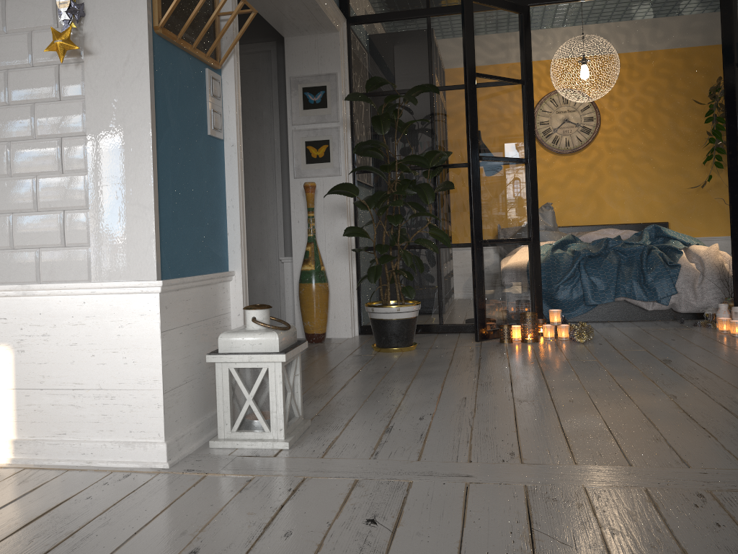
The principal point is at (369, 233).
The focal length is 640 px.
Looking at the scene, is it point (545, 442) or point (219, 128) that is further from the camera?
point (219, 128)

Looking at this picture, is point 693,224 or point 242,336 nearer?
point 242,336

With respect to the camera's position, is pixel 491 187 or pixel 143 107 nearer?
pixel 143 107

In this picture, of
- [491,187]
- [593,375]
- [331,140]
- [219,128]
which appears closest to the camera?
[219,128]

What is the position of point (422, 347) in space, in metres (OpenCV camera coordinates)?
(0.35, 0.73, 4.10)

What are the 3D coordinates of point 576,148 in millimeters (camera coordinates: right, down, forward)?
(2278, -924, 6986)

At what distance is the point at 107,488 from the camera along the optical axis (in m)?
1.87

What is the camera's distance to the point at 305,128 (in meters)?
4.69

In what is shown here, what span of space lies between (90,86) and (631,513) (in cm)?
200

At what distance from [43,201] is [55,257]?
0.19m

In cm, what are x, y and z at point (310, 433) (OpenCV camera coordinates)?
(-21, 73, 233)

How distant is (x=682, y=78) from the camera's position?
22.4 ft

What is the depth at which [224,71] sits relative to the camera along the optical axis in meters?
2.60

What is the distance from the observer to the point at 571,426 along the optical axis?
230 cm

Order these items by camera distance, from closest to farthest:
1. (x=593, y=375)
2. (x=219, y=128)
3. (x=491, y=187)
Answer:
(x=219, y=128) → (x=593, y=375) → (x=491, y=187)

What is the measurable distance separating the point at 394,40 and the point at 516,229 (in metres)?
1.66

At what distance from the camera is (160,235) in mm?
2072

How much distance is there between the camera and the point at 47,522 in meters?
1.65

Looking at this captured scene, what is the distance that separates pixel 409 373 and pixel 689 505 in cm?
182

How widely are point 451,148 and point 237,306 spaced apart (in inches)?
99.1

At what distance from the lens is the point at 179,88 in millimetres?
2241

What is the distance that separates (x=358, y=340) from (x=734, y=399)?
2444 mm

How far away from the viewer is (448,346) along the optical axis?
13.5ft
